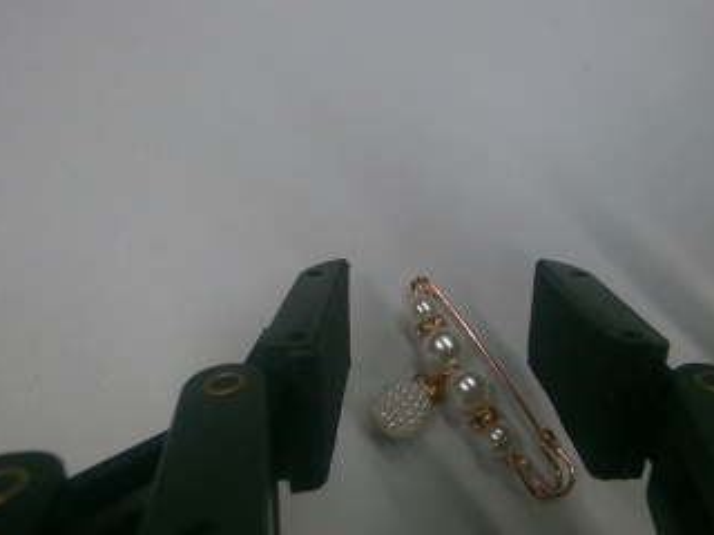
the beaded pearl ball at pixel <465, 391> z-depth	10.7 cm
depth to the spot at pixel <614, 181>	13.5 cm
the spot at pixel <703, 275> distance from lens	12.2 cm
